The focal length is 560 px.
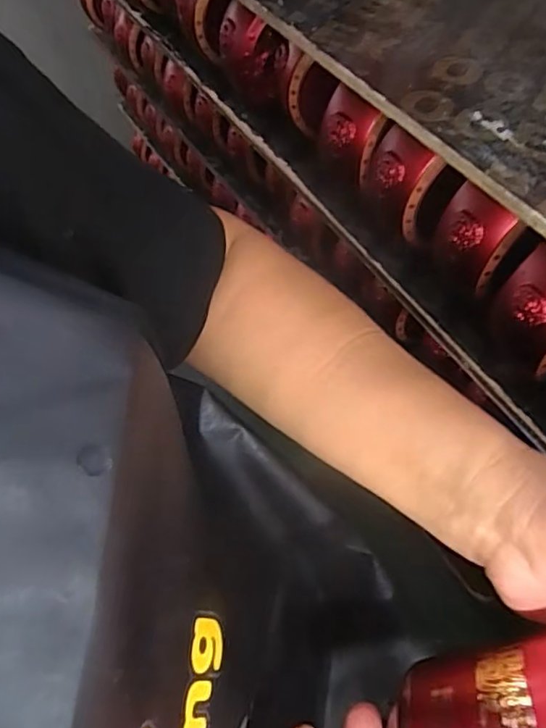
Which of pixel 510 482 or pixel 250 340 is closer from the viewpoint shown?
pixel 510 482

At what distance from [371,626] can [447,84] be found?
368 millimetres

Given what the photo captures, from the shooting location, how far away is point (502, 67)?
1.176 feet

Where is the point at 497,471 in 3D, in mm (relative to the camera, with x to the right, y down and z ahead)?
(90, 41, 220)

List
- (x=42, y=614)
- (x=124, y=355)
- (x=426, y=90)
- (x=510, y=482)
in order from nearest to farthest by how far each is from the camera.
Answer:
(x=42, y=614)
(x=124, y=355)
(x=510, y=482)
(x=426, y=90)

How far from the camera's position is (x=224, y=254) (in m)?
0.300

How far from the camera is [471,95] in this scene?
345 mm

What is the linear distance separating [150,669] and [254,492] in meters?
0.192

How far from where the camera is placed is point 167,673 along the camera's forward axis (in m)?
0.190

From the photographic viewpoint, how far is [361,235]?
1.685 feet

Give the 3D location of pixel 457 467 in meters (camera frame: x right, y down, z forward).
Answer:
(0.076, 0.041, 0.228)

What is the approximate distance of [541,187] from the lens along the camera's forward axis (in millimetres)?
295

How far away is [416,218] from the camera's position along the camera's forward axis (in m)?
0.447

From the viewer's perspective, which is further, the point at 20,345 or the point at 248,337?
the point at 248,337

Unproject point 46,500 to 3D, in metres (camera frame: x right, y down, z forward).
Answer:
(-0.059, 0.035, 0.159)

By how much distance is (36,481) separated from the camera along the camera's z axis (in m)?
0.158

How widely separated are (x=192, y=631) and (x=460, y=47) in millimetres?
394

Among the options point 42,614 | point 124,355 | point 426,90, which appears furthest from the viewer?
point 426,90

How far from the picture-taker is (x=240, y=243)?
30.9cm

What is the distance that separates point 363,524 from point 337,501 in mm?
23

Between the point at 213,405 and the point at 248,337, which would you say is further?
the point at 213,405

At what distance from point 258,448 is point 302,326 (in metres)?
0.114

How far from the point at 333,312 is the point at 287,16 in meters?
0.283
